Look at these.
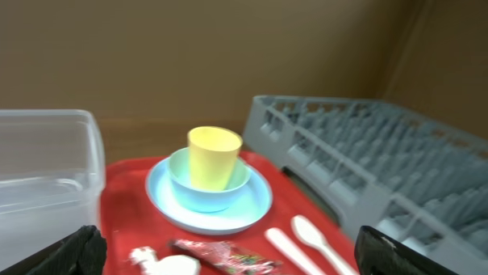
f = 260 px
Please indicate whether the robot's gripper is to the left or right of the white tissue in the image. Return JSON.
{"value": "right"}
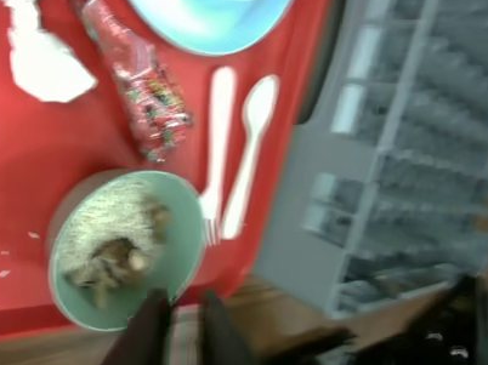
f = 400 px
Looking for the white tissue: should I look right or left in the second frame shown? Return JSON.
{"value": "left"}
